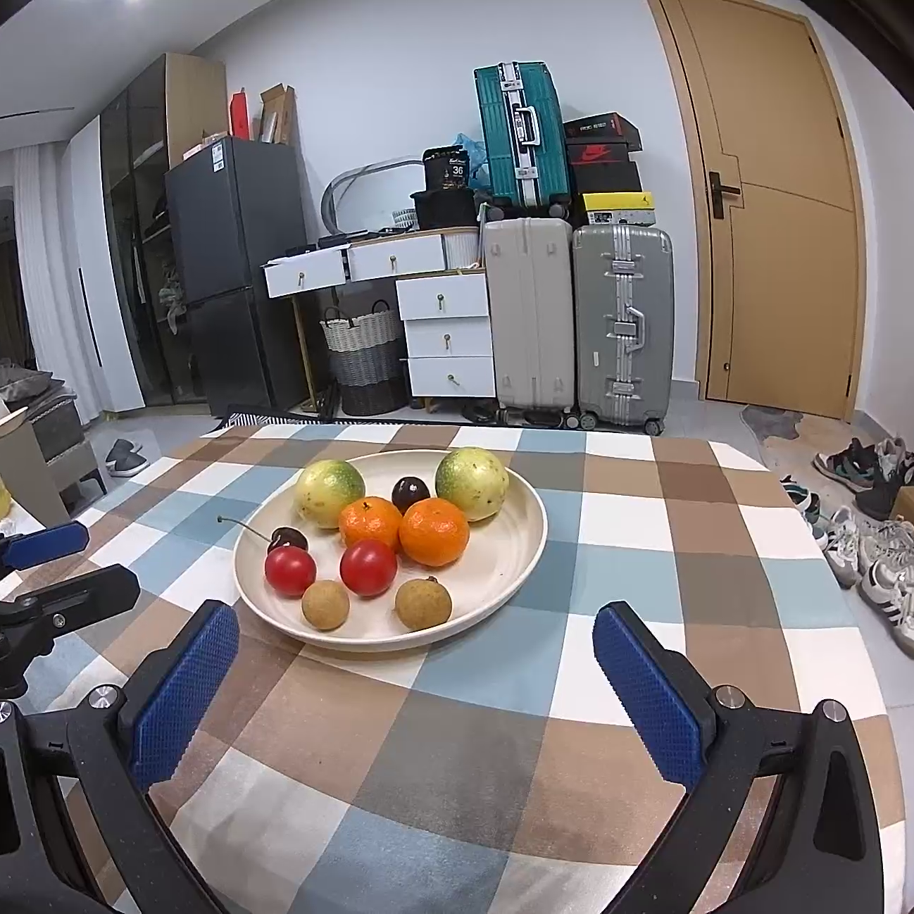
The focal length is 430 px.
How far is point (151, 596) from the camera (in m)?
0.27
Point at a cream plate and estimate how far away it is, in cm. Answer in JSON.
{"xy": [499, 559], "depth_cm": 26.7}
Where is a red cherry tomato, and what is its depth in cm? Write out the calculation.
Location: (366, 562)
Edges: (355, 592), (381, 541)
Size in the image = √((381 − 355)² + (592 − 541)²) = 57 px
Actual size ≈ 3.3 cm
Depth = focal length × actual size ÷ size in the image = 430 × 3.3 ÷ 57 = 24.9 cm
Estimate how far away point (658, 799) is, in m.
0.12
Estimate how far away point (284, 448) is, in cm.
48.2
